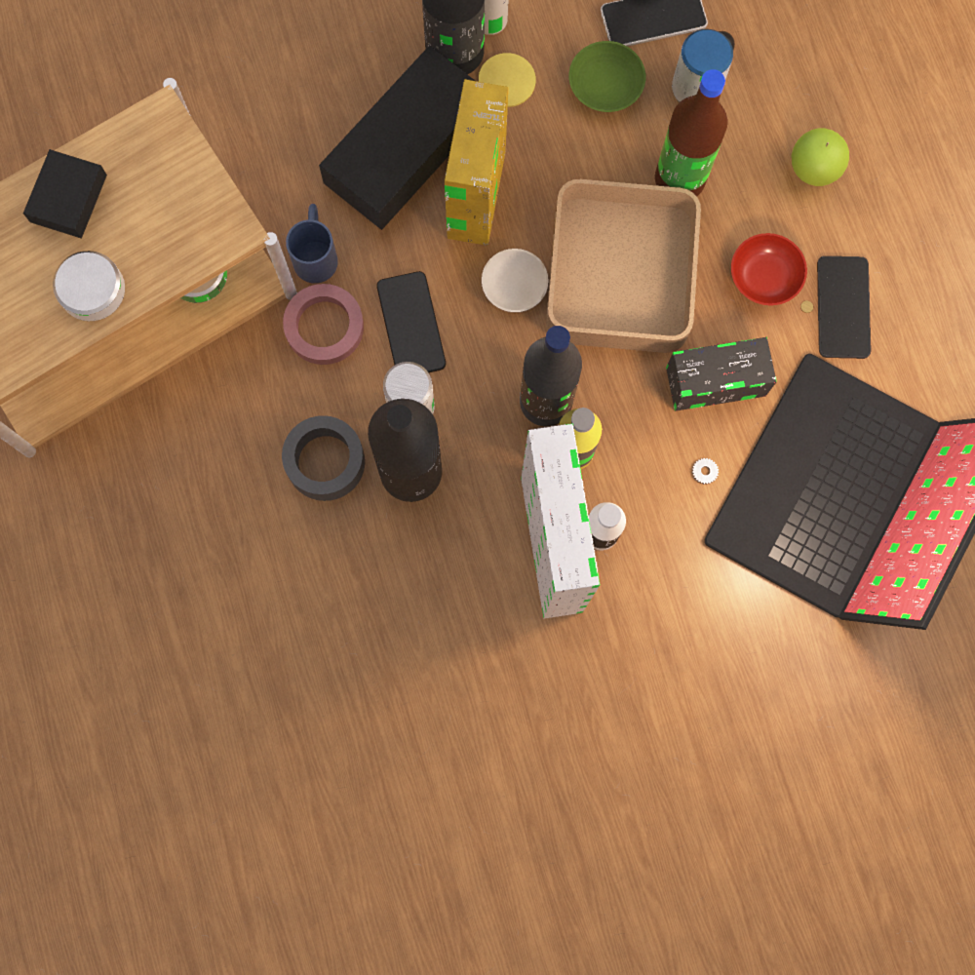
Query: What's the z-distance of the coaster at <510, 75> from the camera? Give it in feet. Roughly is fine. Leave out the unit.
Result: 7
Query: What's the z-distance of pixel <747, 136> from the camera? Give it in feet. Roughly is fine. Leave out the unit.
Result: 7
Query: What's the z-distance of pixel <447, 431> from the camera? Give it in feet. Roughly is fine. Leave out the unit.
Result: 7
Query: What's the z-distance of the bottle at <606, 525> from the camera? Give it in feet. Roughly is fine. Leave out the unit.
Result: 6
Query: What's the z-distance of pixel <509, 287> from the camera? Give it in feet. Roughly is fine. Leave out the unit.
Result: 7
